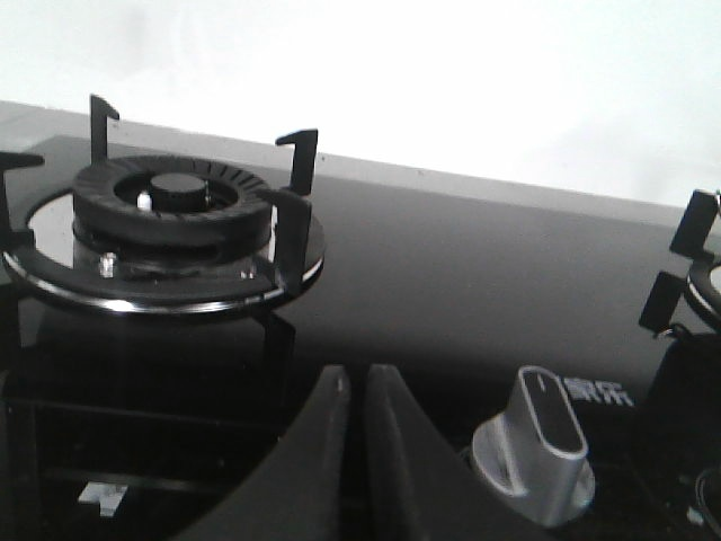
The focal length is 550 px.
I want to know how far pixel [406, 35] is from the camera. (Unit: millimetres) 548 millimetres
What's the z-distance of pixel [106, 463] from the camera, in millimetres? 185 millimetres
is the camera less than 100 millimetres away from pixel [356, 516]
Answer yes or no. no
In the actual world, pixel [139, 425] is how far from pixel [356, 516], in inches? 3.3 inches
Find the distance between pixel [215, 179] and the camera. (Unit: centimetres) 35.8 centimetres
